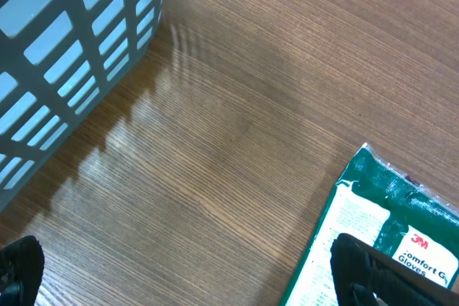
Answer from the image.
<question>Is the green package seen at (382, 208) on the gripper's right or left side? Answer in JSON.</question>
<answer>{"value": "right"}</answer>
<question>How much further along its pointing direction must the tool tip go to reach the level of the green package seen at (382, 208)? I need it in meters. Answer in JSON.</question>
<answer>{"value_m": 0.137}</answer>
